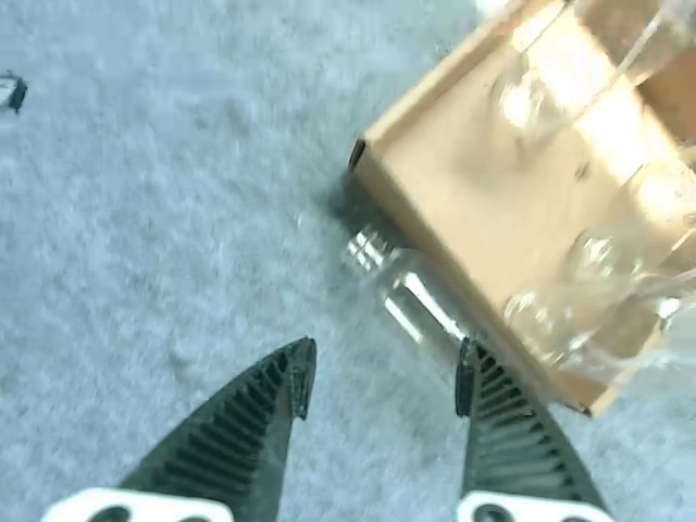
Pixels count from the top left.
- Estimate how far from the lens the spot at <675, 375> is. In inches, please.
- 10.0 in
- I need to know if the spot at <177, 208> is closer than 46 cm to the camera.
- yep
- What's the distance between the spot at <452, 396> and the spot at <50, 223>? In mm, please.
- 202 mm
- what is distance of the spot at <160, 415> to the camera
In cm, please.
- 22.0 cm
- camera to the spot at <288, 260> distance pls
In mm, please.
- 232 mm
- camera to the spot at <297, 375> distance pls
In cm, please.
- 11.4 cm
